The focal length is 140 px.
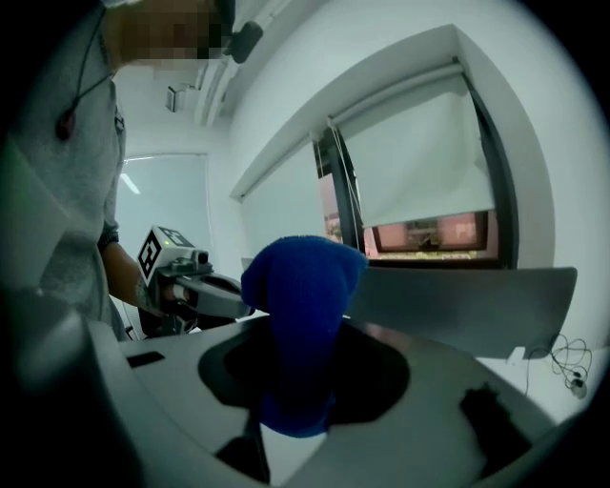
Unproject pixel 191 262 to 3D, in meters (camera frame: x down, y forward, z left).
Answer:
(0.027, 0.180, 0.171)

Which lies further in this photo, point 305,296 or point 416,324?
point 416,324

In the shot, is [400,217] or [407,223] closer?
[400,217]

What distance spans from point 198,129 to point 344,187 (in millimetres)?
1992

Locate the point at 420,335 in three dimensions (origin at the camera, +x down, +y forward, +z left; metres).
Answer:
(0.251, 0.297, -0.318)

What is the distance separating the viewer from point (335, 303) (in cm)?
7.4

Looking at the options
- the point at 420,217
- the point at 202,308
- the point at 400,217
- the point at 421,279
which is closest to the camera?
the point at 202,308

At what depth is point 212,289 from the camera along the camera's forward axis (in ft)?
0.501

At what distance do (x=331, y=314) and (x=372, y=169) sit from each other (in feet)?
2.557

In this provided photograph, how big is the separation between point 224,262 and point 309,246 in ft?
5.611

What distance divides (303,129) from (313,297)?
95.1 centimetres

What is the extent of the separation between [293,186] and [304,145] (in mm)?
268

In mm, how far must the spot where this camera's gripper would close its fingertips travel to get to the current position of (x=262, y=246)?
1279

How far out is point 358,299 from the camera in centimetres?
44.3

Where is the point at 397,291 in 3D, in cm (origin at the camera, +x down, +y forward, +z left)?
(12.7, 34.2, -24.8)

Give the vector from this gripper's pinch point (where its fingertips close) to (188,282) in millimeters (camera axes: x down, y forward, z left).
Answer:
(-5, 41, 140)

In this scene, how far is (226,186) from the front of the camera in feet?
4.984

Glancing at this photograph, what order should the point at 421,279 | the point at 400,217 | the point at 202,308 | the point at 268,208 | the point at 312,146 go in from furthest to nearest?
the point at 268,208
the point at 312,146
the point at 400,217
the point at 421,279
the point at 202,308

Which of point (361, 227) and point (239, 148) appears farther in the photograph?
point (239, 148)

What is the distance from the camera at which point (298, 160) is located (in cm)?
83.4

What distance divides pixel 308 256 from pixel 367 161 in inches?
30.90

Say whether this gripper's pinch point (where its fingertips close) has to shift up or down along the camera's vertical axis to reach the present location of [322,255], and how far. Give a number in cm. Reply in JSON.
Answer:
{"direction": "up", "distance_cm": 4.7}

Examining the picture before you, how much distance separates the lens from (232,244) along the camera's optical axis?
1558mm

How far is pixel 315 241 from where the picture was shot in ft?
0.259

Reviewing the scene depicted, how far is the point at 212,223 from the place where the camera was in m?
1.432

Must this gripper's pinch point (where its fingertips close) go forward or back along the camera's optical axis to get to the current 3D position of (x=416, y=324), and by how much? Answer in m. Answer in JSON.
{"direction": "forward", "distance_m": 0.201}

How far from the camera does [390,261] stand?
26.37 inches
